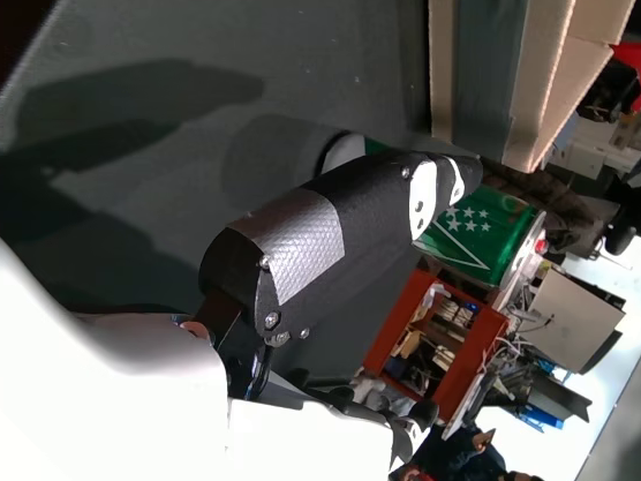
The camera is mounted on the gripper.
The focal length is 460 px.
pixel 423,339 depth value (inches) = 70.7
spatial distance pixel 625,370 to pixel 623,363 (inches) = 2.9
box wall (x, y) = 525,64
